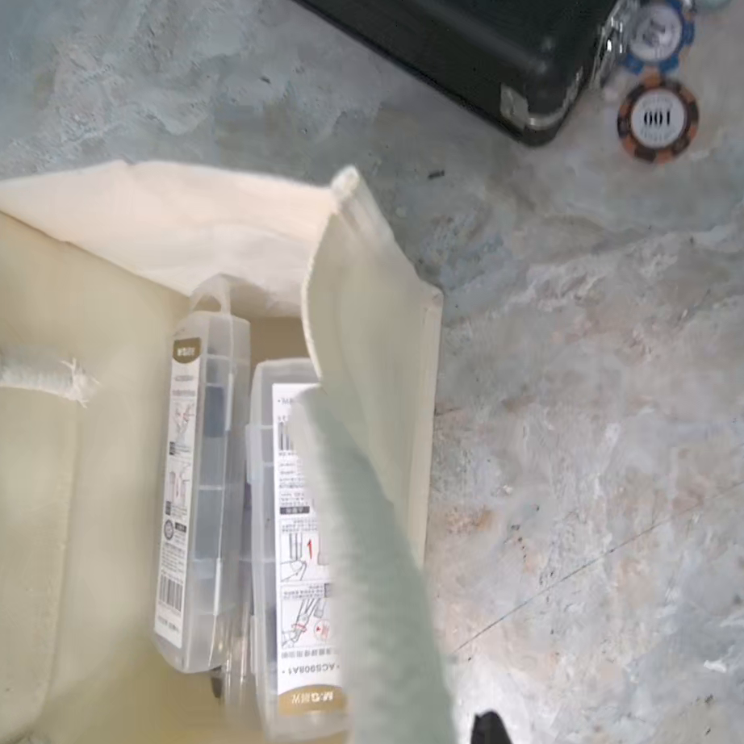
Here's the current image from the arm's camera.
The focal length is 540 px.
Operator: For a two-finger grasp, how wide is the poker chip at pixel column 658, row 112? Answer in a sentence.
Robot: It's about 4.4 centimeters across.
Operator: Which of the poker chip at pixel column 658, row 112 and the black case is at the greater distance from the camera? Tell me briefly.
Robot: the poker chip
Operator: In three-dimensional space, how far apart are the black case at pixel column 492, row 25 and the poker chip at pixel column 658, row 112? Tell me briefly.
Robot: Approximately 10.9 centimeters.
